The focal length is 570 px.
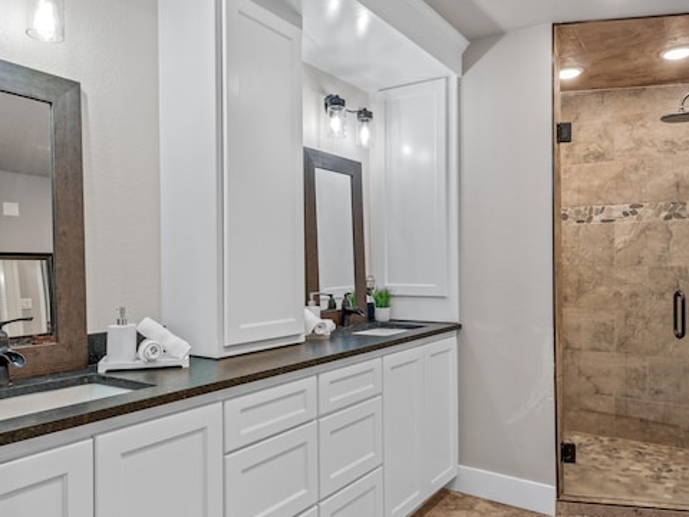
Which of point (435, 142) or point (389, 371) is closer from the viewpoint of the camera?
point (389, 371)

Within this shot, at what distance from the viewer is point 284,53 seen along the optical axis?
2.37 m

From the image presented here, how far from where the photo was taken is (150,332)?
203cm

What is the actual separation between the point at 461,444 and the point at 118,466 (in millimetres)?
2173

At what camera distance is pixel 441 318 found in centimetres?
323

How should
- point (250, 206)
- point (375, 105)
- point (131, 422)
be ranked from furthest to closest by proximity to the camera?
1. point (375, 105)
2. point (250, 206)
3. point (131, 422)

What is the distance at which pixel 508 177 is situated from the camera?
3.04 meters

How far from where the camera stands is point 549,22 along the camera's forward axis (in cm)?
288

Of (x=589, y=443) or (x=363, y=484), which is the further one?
(x=589, y=443)

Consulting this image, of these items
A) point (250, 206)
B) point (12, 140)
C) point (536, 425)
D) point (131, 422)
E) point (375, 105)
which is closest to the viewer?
point (131, 422)

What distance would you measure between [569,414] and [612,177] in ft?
5.54

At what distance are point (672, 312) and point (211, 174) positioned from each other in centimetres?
307

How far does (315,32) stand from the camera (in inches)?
105

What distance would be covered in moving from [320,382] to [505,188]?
5.20 ft

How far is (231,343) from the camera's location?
2116 millimetres

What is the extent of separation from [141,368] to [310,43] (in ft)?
5.62

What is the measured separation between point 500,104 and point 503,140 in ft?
0.65

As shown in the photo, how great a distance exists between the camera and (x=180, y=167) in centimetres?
220

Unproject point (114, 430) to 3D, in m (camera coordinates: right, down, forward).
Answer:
(-0.56, 0.42, 1.44)

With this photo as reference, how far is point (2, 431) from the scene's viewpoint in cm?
123

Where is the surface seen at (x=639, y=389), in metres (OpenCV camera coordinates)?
(2.00, 0.89, 3.72)

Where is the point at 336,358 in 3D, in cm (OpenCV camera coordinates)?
(-3, 38, 217)

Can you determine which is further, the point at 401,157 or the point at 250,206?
the point at 401,157
